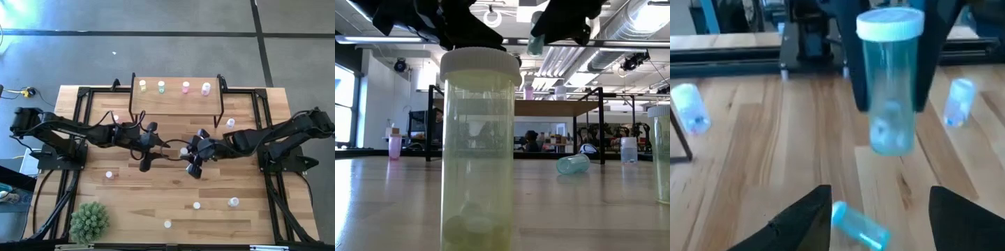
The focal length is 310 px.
Question: how should u move the fingers to reach the blue bottle at column 888, row 81 (side, height, depth)
Answer: right by 0.4 centimetres / up by 3.5 centimetres / forward by 4.8 centimetres

